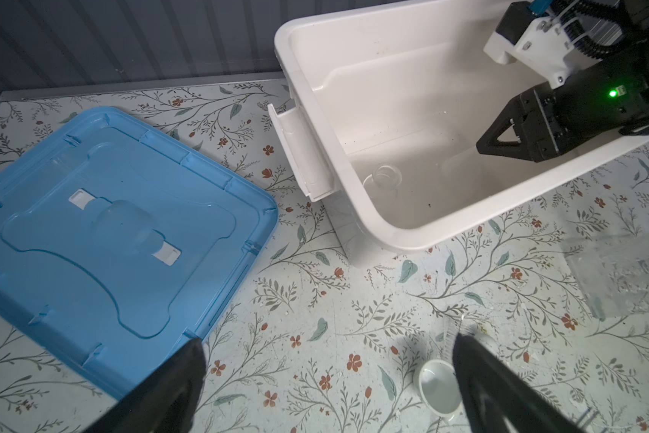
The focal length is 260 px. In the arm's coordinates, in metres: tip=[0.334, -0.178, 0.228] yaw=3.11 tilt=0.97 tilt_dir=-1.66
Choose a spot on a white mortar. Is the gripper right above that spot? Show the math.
White mortar: pixel (438, 388)
Spot straight below the gripper: (311, 356)
Error right in the image: about 0.126 m
Error up in the image: about -0.028 m
Image right, in the arm's axes = (cos(yaw), sin(yaw)) = (cos(3.11), sin(3.11)) = (-1.000, 0.032)
Image up, in the arm's axes = (-sin(yaw), cos(yaw)) = (-0.032, -1.000)
Move = error right * image right + error up * image up = 0.126 * (-1.000, 0.032) + (-0.028) * (-0.032, -1.000) = (-0.125, 0.032) m
Goal = tip + move = (0.334, -0.178) + (-0.125, 0.032) = (0.209, -0.146) m
Length of the move = sqrt((-0.125)^2 + 0.032^2) = 0.129 m
Lined up (within 0.02 m)? 0.129 >= 0.02, so no
